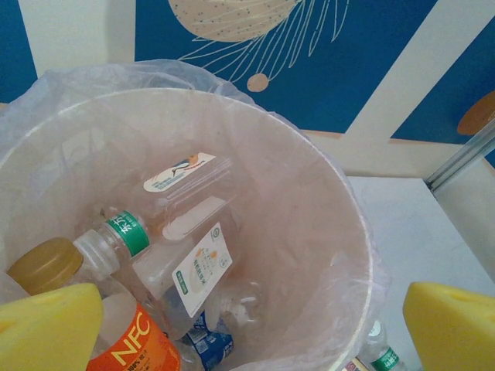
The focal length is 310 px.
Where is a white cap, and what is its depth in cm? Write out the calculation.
Location: (100, 256)
Edge pixels: (82, 235), (111, 274)
Size in pixels = √((111 - 82)² + (274 - 235)²) = 49 px
Real size ≈ 3.8 cm
Distance = focal length × real size / size in pixels = 310 × 3.8 / 49 = 24.0 cm
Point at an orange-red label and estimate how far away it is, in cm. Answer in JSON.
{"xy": [143, 349], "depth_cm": 21.8}
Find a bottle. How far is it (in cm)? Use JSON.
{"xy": [379, 357], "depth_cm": 44.5}
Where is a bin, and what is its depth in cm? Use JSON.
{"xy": [91, 124], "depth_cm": 24.7}
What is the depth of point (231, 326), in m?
0.374
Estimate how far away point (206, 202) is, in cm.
32.2
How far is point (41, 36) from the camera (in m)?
0.372
